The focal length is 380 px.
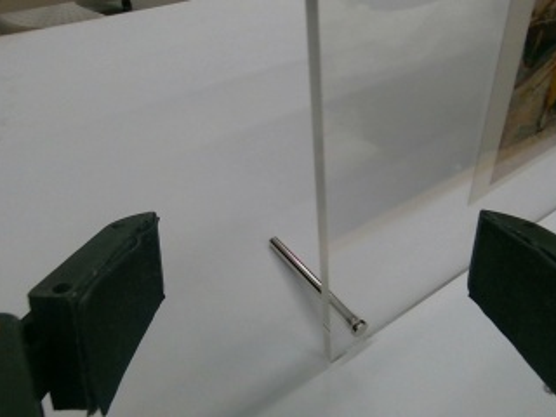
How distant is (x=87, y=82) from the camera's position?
315 millimetres

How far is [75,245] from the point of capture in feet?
0.669

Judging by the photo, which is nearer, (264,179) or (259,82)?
(264,179)

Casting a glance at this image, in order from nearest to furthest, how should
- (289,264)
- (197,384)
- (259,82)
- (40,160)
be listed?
(197,384) < (289,264) < (40,160) < (259,82)

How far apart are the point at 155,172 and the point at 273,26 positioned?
0.781ft

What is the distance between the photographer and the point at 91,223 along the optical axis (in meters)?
0.215

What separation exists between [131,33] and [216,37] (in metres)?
0.087

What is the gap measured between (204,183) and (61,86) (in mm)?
175

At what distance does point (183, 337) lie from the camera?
0.561 ft

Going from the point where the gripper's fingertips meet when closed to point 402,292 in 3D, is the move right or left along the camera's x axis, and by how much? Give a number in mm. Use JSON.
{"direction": "right", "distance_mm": 50}

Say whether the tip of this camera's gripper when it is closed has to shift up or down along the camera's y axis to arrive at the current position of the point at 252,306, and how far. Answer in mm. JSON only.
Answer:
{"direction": "down", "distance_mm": 40}

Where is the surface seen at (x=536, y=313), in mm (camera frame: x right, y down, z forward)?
(53, 22, 78)

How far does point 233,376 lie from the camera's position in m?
0.160

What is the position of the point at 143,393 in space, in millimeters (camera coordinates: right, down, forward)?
(-56, 77, 155)

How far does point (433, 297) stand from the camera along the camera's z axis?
188 millimetres

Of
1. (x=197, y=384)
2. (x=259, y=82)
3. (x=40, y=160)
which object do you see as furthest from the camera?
(x=259, y=82)

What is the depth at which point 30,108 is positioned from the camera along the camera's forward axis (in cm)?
28.8

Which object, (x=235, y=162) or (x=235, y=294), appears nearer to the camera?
(x=235, y=294)

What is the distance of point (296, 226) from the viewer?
21.5 centimetres

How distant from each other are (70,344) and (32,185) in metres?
0.212

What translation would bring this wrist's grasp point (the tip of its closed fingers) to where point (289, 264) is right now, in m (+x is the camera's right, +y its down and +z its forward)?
(-0.003, 0.022, 0.084)

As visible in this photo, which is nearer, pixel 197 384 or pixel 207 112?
pixel 197 384

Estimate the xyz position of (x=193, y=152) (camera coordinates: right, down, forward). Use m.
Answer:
(-0.058, -0.039, 0.258)

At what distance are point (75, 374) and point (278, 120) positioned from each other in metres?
0.241

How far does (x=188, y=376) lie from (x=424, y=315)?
11.3 cm

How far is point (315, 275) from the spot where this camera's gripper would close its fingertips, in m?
0.084

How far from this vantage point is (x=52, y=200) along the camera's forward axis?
0.225m
